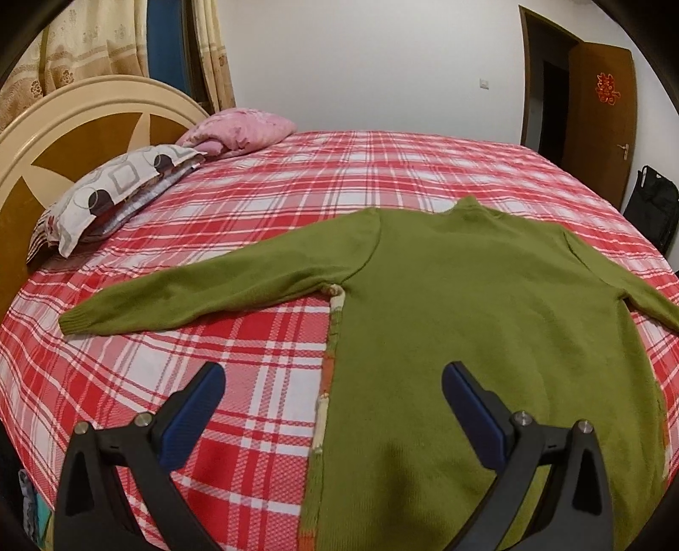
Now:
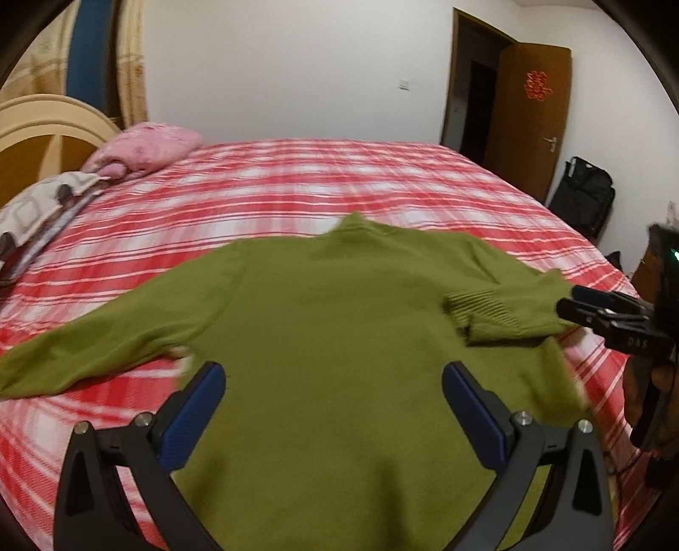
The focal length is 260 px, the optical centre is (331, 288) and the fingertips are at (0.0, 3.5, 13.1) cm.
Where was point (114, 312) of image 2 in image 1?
[249, 256]
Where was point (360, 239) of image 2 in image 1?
[476, 218]
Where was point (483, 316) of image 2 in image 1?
[578, 292]
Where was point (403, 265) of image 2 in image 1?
[512, 243]
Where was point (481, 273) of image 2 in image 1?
[574, 258]
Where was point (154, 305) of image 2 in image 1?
[296, 251]
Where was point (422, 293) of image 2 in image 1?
[529, 268]
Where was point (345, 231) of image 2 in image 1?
[463, 210]
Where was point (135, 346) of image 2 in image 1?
[282, 283]
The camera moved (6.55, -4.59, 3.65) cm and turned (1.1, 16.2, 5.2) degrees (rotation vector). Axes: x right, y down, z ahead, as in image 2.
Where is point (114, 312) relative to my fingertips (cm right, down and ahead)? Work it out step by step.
In image 1: (249, 256)
Lens distortion: too large to triangulate
Estimated depth ≈ 20.6 cm
Right of the camera ≈ -23.3 cm
Down from the camera ≈ 2.6 cm
From the fingertips = (right, down, depth) − fingertips = (-23.3, 2.6, 20.6) − (0.0, 3.5, 13.1) = (-23.3, -0.9, 7.5) cm
Would closing now pinch that exact spot? no
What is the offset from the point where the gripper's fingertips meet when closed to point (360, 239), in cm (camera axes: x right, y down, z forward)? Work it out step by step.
In image 1: (476, 218)
Lens distortion: too large to triangulate
Estimated depth ≈ 34.4 cm
Right of the camera = (x − centre x) × depth / focal length = (360 − 331) × 34.4 / 260 = 3.8 cm
Down from the camera = (y − centre y) × depth / focal length = (239 − 288) × 34.4 / 260 = -6.5 cm
From the fingertips = (right, down, depth) − fingertips = (3.8, -6.5, 34.4) − (0.0, 3.5, 13.1) = (3.8, -10.0, 21.3) cm
Would closing now pinch that exact spot? no
